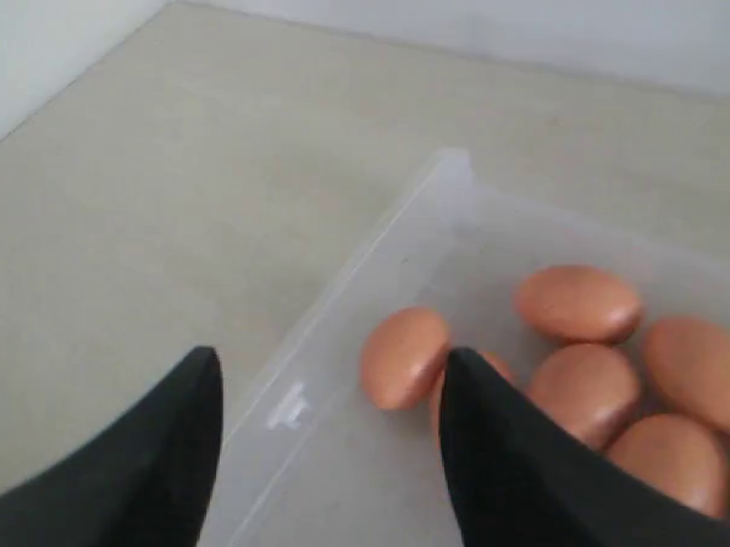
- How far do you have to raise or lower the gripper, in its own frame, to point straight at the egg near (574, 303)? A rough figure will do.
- It's 0.06 m down in the gripper's frame.
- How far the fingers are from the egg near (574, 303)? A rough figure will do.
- It's 0.21 m.
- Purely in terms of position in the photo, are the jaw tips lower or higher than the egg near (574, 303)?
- In the photo, the jaw tips appear lower than the egg near (574, 303).
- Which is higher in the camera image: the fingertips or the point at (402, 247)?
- In the camera image, the point at (402, 247) appears higher than the fingertips.
